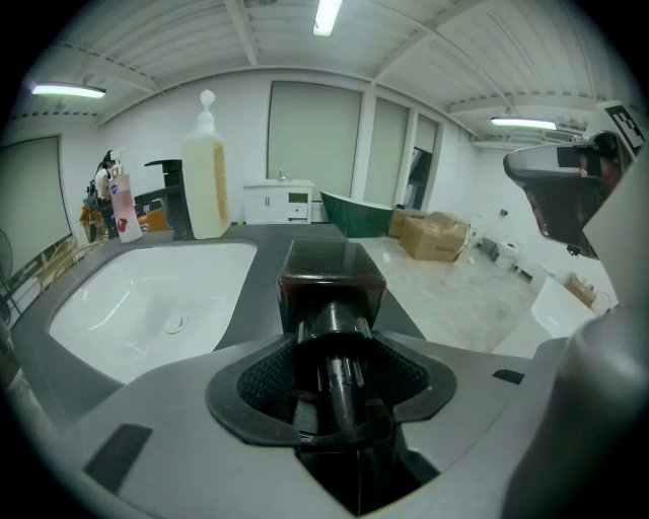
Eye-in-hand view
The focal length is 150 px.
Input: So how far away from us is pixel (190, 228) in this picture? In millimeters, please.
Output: About 289 mm.
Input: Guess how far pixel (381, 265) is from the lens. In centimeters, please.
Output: The depth is 178.7 cm.
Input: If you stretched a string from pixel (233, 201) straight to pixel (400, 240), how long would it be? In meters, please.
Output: My estimate is 2.949 m.
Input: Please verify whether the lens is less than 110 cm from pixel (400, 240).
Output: Nope.
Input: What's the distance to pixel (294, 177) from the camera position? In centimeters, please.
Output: Estimated at 247.5 cm.
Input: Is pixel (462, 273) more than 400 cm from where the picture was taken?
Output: Nope.
